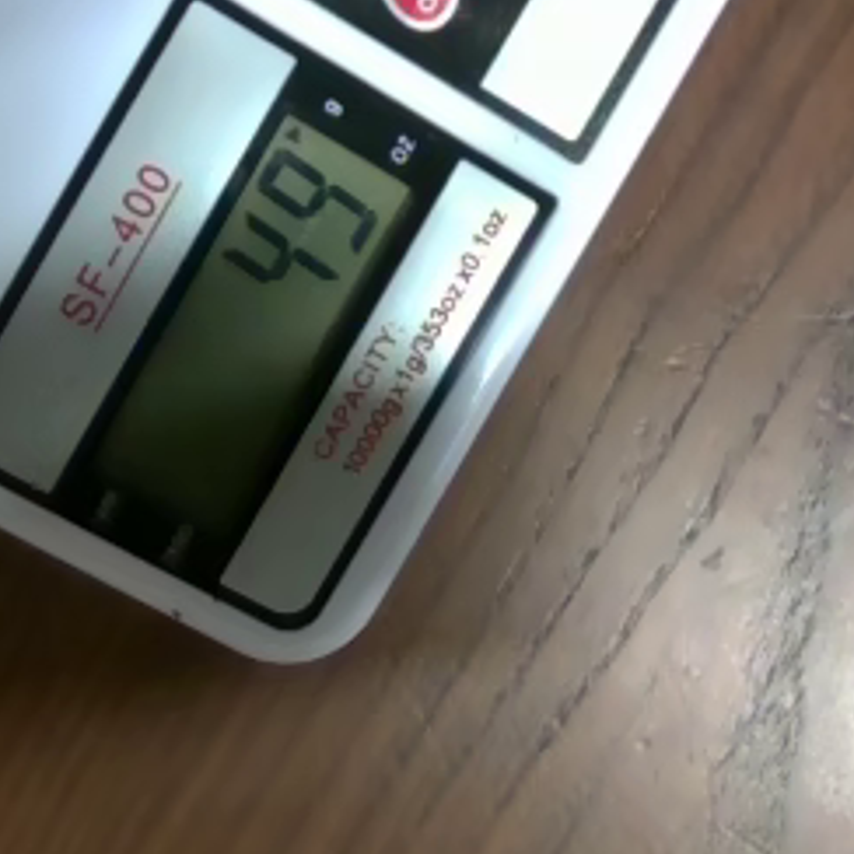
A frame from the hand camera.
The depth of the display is 14.9 cm.
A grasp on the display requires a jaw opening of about 2.2 cm.
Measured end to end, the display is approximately 5.3 cm.
